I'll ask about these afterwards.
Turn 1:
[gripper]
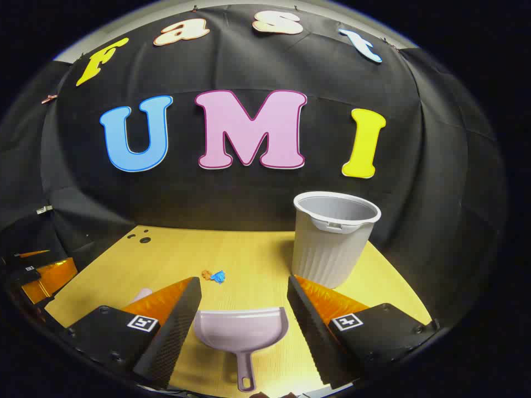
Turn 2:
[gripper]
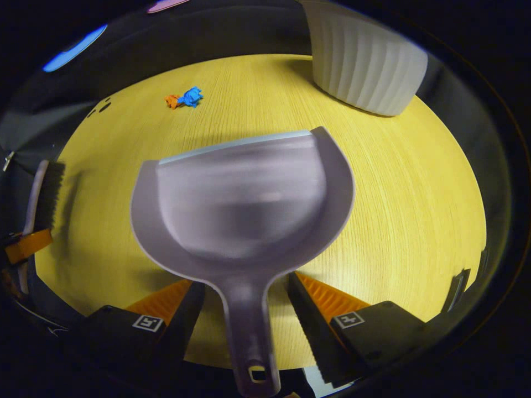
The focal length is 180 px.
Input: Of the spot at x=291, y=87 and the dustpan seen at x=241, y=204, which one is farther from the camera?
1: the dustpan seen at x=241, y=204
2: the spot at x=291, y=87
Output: 2
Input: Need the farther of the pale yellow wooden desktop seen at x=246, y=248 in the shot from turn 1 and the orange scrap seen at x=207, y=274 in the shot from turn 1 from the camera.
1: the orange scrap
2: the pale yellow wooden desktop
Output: 2
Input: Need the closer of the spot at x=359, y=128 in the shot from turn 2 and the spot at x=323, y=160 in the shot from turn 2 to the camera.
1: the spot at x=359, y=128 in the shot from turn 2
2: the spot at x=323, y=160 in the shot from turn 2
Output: 2
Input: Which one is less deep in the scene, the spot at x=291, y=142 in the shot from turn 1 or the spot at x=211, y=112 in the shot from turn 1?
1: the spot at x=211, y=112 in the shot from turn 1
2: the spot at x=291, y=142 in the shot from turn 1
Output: 1
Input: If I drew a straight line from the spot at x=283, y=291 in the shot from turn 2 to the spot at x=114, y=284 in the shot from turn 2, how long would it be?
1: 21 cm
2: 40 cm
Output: 1
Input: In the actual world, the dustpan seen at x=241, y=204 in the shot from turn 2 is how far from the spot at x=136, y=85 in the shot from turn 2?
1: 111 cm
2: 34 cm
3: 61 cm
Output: 3
